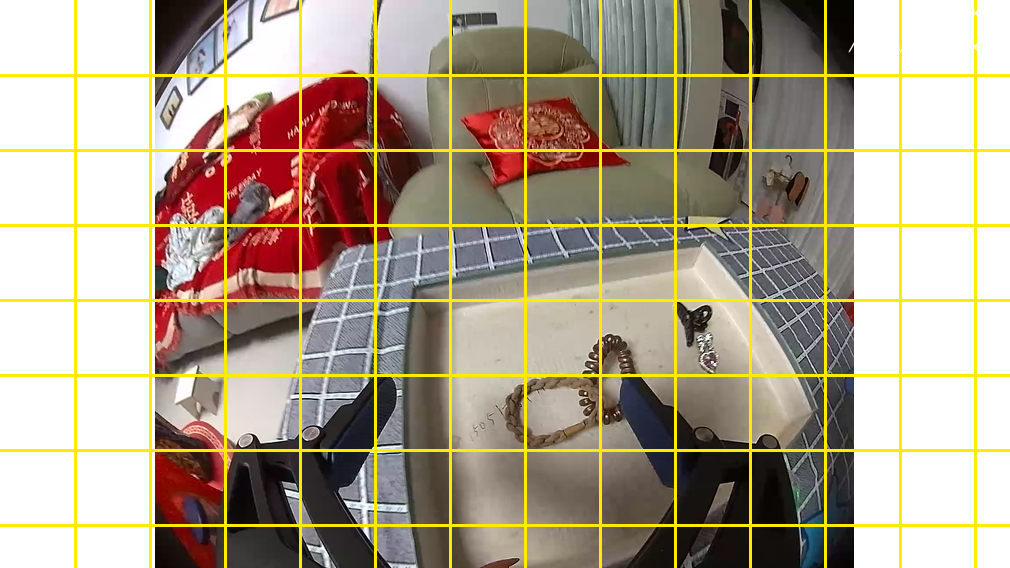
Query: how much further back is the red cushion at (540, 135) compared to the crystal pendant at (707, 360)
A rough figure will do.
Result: About 20 inches.
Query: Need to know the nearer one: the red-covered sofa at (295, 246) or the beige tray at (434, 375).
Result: The beige tray is in front.
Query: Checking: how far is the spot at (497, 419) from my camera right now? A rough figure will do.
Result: It's about 6 inches away.
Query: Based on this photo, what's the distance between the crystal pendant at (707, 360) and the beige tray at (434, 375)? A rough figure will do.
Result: I get 8 inches.
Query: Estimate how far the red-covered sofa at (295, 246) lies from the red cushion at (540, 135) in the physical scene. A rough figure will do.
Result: My estimate is 32 inches.
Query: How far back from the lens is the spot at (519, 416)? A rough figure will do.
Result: That's 6 inches.
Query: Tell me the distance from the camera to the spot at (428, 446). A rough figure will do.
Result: 6 inches, roughly.
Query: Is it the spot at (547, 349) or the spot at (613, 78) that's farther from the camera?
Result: The farther one is the spot at (613, 78).
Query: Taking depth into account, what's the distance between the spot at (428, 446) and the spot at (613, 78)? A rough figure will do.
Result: I get 55 inches.
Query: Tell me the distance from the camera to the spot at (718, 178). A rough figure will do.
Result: About 23 inches from the camera.
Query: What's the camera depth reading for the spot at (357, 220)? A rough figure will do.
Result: Estimated at 24 inches.
